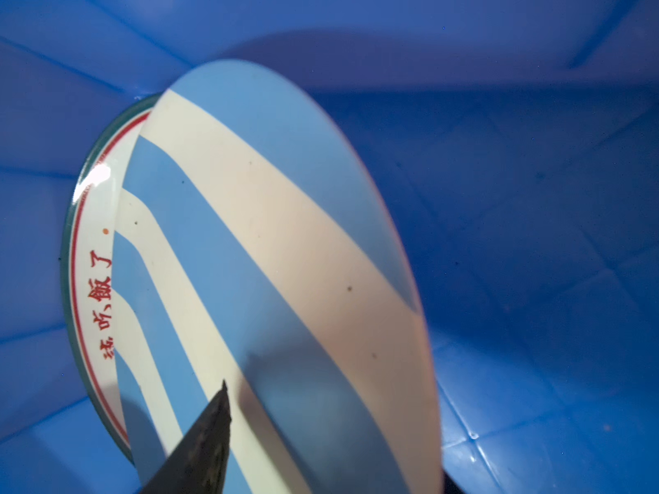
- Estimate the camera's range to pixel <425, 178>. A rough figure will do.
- About 12 centimetres
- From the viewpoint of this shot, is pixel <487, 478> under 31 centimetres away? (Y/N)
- Y
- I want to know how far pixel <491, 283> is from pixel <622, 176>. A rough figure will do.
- About 5 centimetres
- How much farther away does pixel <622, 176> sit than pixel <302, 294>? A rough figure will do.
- About 3 centimetres
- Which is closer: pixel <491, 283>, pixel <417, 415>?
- Pixel <417, 415>
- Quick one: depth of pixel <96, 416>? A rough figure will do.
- About 18 centimetres
